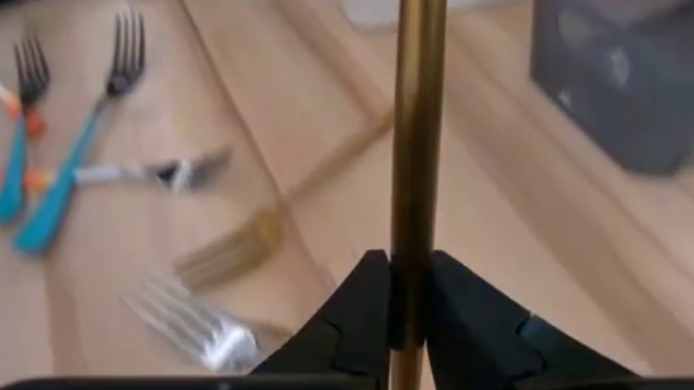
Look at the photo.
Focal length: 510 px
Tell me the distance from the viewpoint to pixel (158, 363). ~250 mm
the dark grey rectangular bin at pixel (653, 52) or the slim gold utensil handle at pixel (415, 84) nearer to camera the slim gold utensil handle
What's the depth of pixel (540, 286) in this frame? ~252 mm
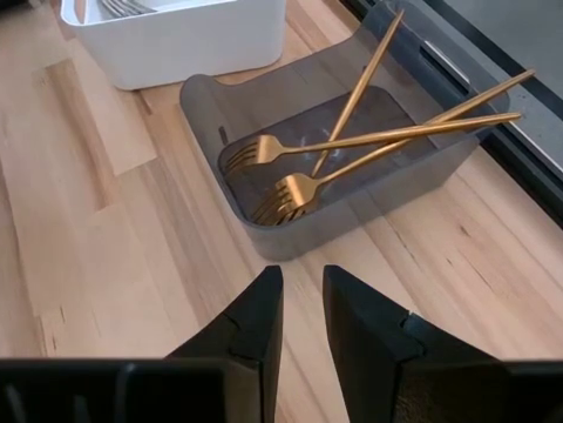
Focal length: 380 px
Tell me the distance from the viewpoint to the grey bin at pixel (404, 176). ~249 mm
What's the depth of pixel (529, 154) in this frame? ~301 mm
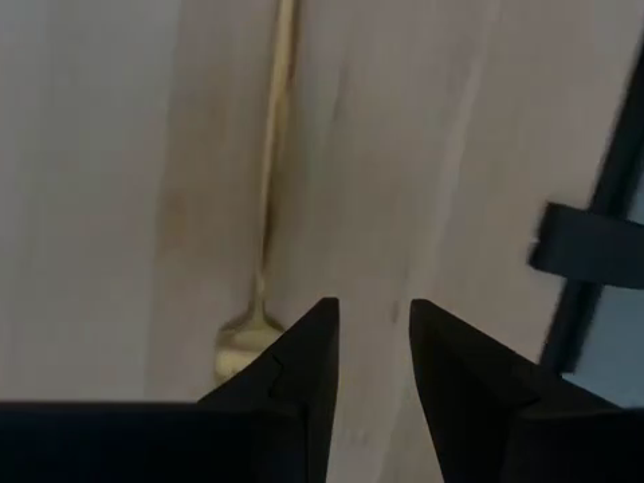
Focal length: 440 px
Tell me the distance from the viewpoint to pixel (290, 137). ~138 mm
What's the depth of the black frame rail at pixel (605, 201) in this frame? ~171 mm
